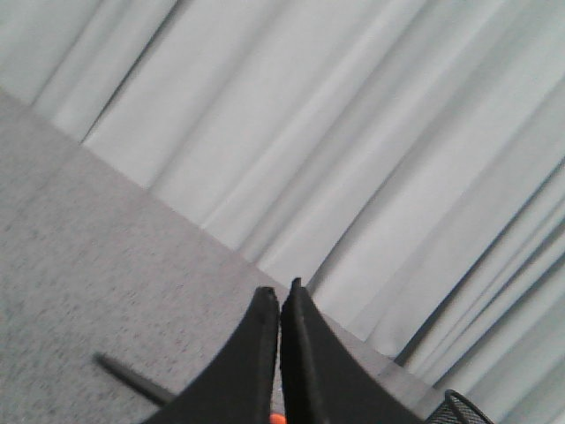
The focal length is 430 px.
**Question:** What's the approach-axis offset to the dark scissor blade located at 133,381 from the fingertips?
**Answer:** about 5.3 inches

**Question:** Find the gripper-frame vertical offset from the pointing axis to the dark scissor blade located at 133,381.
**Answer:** 5.8 inches down

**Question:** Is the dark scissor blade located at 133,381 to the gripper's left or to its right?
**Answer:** left

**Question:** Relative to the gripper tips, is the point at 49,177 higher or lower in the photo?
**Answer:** higher

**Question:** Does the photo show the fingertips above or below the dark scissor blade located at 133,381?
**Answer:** above

